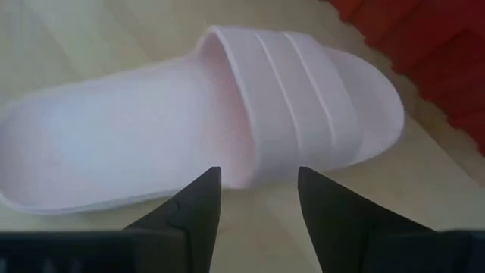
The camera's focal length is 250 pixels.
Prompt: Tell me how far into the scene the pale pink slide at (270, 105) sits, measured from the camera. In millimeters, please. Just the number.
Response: 122

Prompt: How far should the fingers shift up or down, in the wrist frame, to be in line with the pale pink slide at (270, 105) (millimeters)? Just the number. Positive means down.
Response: -27

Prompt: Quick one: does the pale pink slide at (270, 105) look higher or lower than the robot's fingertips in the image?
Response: higher

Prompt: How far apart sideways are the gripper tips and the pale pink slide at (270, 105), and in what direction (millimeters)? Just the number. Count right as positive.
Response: 3

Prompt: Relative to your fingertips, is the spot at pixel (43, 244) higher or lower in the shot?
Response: lower

